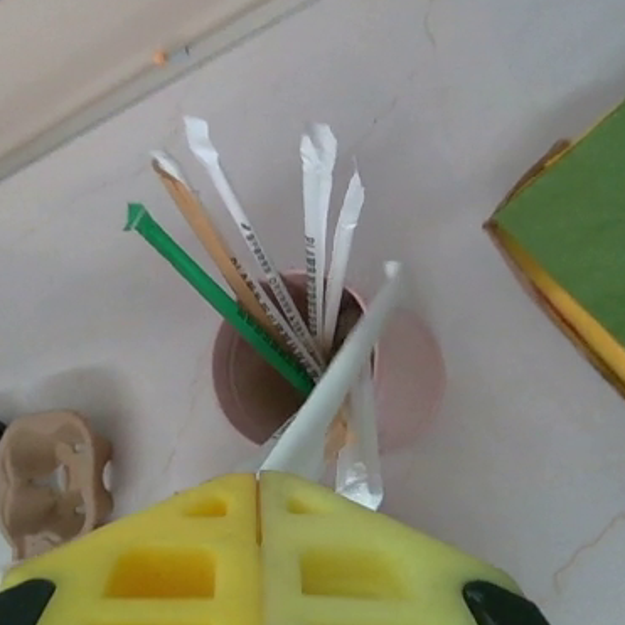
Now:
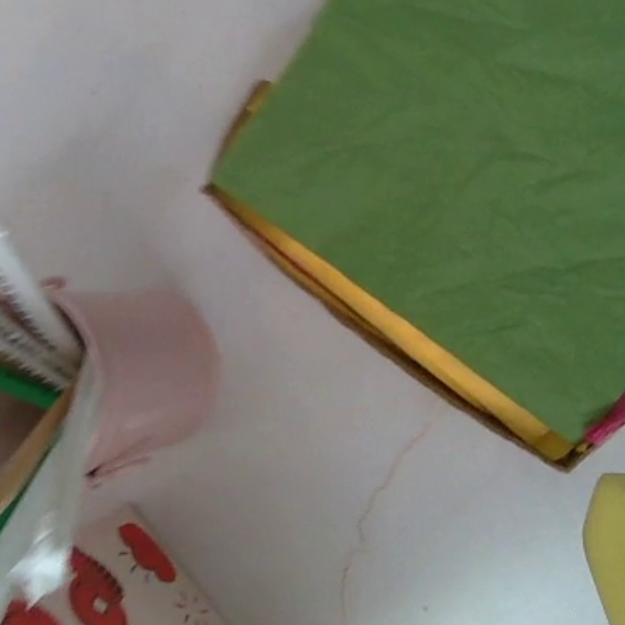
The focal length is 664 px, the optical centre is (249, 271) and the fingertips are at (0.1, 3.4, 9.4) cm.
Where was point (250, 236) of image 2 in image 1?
[520, 277]
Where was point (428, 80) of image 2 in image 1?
out of view
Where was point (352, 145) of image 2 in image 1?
out of view
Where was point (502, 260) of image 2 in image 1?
out of view
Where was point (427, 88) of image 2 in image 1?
out of view
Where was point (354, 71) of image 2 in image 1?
out of view
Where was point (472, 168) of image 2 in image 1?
out of view
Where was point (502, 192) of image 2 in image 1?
out of view
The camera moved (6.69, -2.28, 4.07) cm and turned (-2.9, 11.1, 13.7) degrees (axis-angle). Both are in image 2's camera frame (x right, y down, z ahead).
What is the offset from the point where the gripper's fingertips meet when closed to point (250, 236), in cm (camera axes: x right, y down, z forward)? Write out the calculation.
In image 1: (520, 277)
Lens distortion: small
With the camera's turn undone = (520, 277) rotated by (2.9, -11.1, -13.7) degrees = (371, 198)
Disparity in x = 371 − 250 = 121 px
Pixels from centre = 371 − 249 = 122 px
Depth = (focal length × move right − pixels from centre × move ahead) ÷ disparity = (664 × 6.69 − 122 × 4.07) ÷ 121 = (4442.16 − 496.54) ÷ 121 = 3945.62 ÷ 121 = 32.6 cm
Right of the camera = (x − centre x) × depth ÷ focal length = (250 − 249) × 32.6 ÷ 664 = 0.0 cm
Down from the camera = (y − centre y) × depth ÷ focal length = (236 − 271) × 32.6 ÷ 664 = -1.7 cm
From the fingertips = (right, down, depth) − fingertips = (0.0, -1.7, 32.6) − (0.1, 3.4, 9.4) = (-0.1, -5.1, 23.2) cm
Between the fingers? no
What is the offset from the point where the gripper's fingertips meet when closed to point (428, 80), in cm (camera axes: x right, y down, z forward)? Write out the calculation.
In image 1: out of view, so can't triangulate
Depth ≈ 29.0 cm
Right of the camera = (x − centre x) × depth ÷ focal length = (428 − 249) × 29.0 ÷ 664 = 7.8 cm
Down from the camera = (y − centre y) × depth ÷ focal length = (80 − 271) × 29.0 ÷ 664 = -8.3 cm
From the fingertips = (right, down, depth) − fingertips = (7.8, -8.3, 29.0) − (0.1, 3.4, 9.4) = (7.7, -11.7, 19.6) cm
Between the fingers? no
